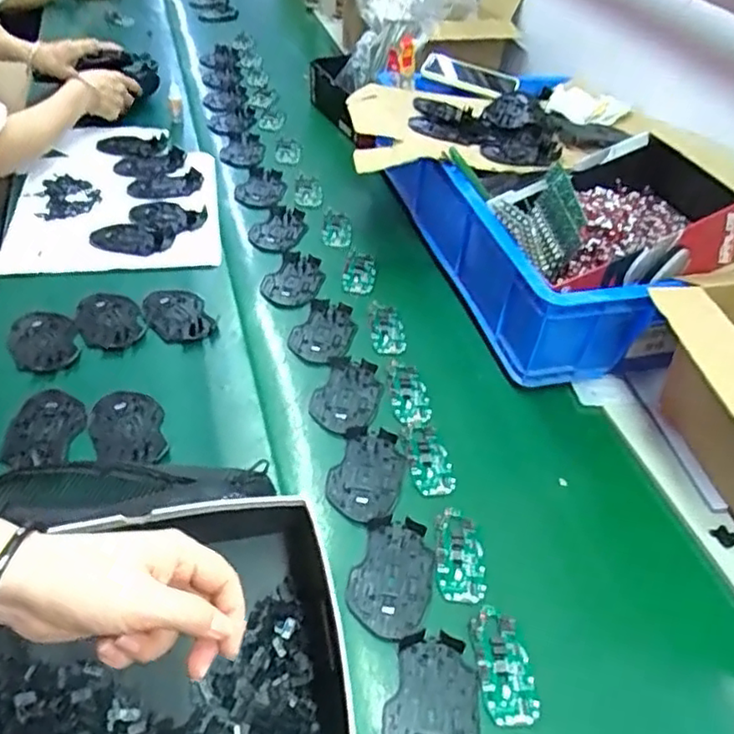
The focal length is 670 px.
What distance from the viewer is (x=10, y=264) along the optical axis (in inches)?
36.24

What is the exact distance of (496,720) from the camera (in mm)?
534

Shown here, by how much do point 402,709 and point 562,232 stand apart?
56.2 centimetres

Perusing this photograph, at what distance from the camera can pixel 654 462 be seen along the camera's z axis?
0.744m

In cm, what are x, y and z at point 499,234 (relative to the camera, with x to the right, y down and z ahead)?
(16.0, -16.0, 81.2)

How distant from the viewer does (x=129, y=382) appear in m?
0.787

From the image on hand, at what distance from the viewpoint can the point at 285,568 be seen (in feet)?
1.837

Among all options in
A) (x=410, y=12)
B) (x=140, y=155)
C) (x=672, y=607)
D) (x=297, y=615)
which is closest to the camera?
(x=297, y=615)

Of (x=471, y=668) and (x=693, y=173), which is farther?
(x=693, y=173)

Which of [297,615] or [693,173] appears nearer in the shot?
[297,615]

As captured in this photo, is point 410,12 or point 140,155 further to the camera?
point 410,12

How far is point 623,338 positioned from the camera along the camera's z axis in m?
0.801

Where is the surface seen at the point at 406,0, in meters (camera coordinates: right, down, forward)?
(0.079, -0.731, 1.337)

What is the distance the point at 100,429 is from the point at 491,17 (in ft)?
3.971

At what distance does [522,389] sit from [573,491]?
15.0cm

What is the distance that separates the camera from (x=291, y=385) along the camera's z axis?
2.618ft

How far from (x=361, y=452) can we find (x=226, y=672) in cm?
28.5

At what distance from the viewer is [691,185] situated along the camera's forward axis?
809 mm

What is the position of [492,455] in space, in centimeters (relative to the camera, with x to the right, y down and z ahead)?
(14.2, 10.0, 75.7)

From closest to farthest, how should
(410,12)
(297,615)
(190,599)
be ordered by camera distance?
(190,599), (297,615), (410,12)

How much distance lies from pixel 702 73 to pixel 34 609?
1.064 metres

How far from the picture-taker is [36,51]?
1208 millimetres

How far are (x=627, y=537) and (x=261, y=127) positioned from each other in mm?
988
